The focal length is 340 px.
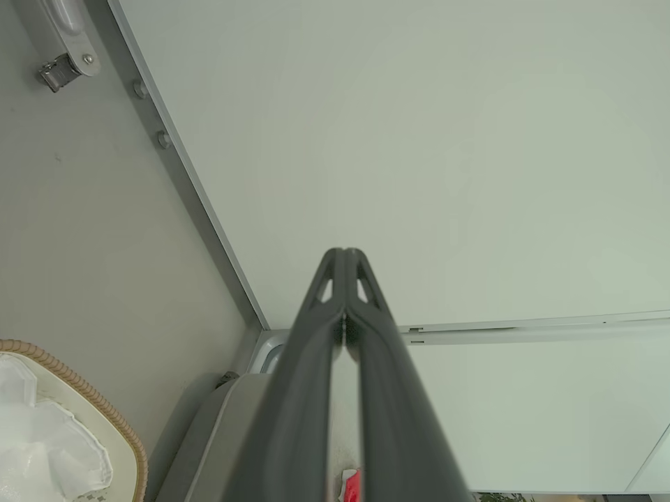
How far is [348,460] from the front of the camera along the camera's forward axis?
0.60 m

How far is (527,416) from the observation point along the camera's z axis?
39.36 inches

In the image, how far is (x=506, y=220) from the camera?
637 millimetres

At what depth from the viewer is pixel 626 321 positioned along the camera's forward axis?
752mm

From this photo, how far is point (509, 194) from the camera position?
60.3 centimetres

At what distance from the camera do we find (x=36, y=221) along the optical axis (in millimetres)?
433

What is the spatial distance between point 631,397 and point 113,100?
1.38 meters

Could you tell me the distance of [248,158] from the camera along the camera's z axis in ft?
2.04

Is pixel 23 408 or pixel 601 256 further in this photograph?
pixel 601 256

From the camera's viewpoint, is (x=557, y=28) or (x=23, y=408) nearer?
(x=23, y=408)

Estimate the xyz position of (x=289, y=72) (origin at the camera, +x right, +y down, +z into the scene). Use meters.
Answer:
(-0.072, -0.280, 0.524)

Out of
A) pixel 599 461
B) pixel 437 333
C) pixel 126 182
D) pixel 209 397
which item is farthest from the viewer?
pixel 599 461

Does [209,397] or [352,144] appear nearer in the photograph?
[352,144]

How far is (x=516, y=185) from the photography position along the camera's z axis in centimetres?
59.1

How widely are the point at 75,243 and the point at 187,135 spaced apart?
0.847 ft

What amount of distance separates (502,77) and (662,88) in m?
0.23

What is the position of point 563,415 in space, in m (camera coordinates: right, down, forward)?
(0.655, 0.472, 0.976)

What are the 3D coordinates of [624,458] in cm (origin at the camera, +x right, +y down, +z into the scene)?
(94.3, 67.8, 108.6)

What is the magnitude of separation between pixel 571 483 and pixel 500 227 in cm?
120.0

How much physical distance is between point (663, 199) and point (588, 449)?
3.016 ft

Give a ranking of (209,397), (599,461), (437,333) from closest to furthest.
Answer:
(209,397) < (437,333) < (599,461)

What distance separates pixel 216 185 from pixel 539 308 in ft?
2.42

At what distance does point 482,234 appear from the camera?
663 millimetres
